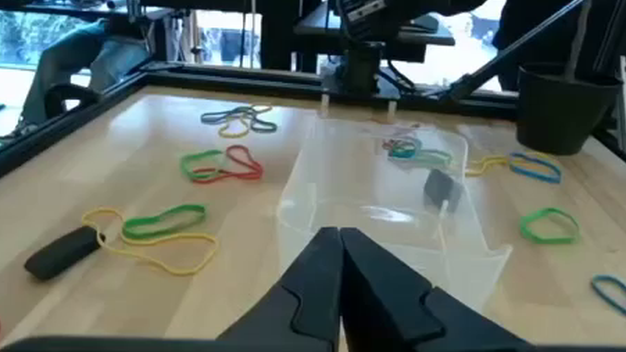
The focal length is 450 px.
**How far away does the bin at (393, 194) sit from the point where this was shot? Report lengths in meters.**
0.467 m

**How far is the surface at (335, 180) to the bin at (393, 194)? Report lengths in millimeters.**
61 mm

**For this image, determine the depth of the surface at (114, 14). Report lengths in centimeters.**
189.6 cm

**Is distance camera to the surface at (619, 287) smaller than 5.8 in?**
no

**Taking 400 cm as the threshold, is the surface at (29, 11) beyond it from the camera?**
no

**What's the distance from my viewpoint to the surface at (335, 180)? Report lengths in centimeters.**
47.4 cm

